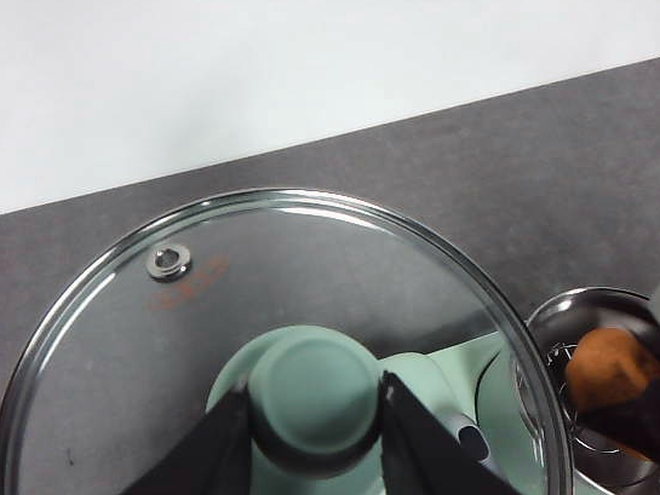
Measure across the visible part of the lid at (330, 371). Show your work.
Real size ≈ 15.2 cm
Endpoints: (16, 371), (544, 371)
Size in the image = 544 - 16 = 528 px
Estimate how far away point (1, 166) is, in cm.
54.1
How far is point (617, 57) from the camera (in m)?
0.761
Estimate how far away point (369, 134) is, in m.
0.683
